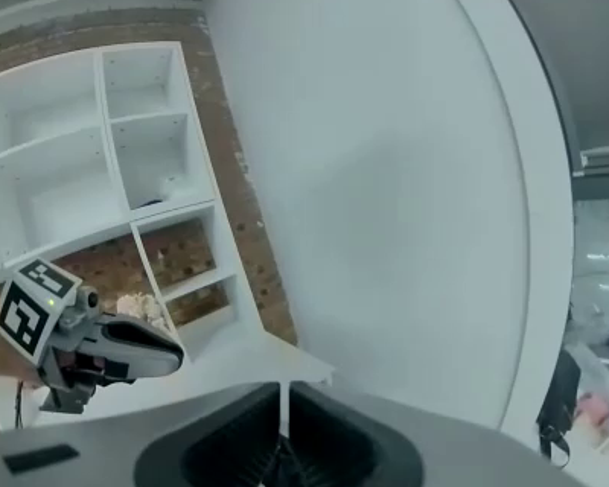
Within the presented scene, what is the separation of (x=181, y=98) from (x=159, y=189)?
0.36 metres

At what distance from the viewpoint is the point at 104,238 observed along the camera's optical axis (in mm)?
640

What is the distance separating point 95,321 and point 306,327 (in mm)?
1087

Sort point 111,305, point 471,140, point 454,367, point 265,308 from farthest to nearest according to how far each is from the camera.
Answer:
point 265,308
point 111,305
point 454,367
point 471,140

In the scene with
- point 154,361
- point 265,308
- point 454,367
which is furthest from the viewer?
point 265,308

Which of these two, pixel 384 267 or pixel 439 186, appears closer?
pixel 439 186

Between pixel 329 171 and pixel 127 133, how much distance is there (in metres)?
0.70

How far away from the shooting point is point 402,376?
756mm

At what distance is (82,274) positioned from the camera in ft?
2.17

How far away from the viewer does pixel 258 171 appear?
3.574 feet

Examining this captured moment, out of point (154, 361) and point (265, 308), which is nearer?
point (154, 361)

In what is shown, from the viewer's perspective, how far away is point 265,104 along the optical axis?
35.45 inches

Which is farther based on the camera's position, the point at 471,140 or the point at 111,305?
the point at 111,305

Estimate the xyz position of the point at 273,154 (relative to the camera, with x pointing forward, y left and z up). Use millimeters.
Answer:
(965, 129, 386)

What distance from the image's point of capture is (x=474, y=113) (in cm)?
41.7

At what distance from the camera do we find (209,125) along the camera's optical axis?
3.395 ft

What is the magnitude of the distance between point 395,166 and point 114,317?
26.46 inches

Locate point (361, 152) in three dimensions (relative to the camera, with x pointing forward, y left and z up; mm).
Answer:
(661, -169, 267)

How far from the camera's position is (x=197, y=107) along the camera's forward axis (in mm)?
999

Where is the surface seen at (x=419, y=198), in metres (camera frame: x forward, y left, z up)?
(0.574, -0.298, 0.119)

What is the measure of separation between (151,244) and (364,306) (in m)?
0.89

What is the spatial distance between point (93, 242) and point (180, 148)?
493 mm

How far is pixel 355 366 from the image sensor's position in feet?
3.11
